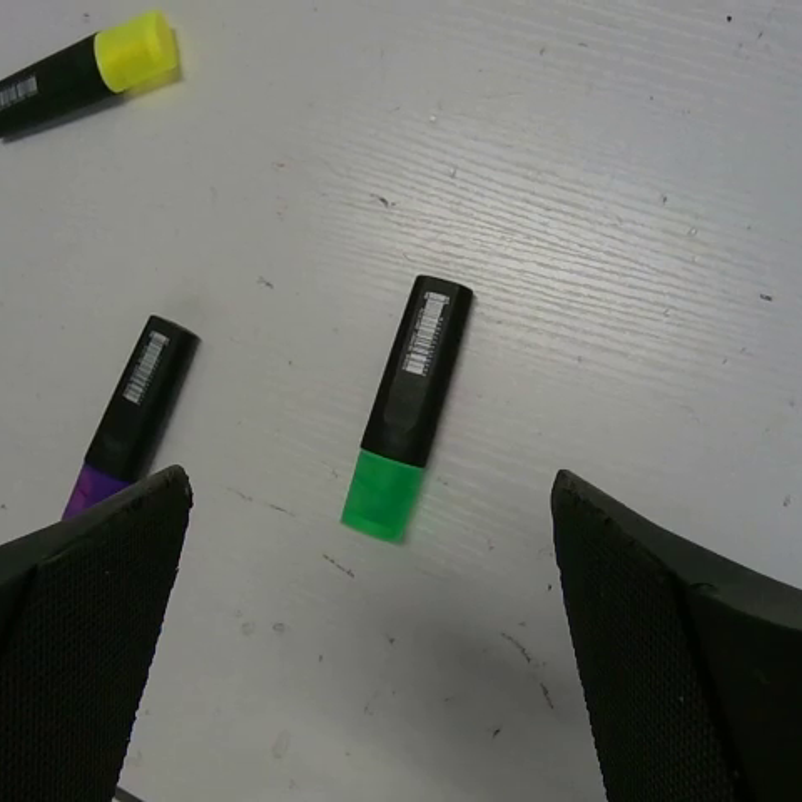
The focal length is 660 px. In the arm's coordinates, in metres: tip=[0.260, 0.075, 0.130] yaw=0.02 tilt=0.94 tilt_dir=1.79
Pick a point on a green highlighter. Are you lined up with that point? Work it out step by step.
Green highlighter: at (398, 438)
Where the gripper would land if it went straight down: (458, 460)
Error right in the picture ≈ -0.021 m
Error up in the picture ≈ 0.008 m
Picture right, in the arm's axes = (cos(yaw), sin(yaw)) = (cos(0.02), sin(0.02)) = (1.000, 0.020)
Picture up, in the arm's axes = (-sin(yaw), cos(yaw)) = (-0.020, 1.000)
Move = error right × picture right + error up × picture up = -0.021 × (1.000, 0.020) + 0.008 × (-0.020, 1.000) = (-0.021, 0.008) m
Goal = tip + move = (0.260, 0.075) + (-0.021, 0.008) = (0.239, 0.083) m
Length of the move = √((-0.021)² + 0.008²) = 0.022 m
Lined up (within 0.02 m)? 0.022 ≥ 0.02, so no
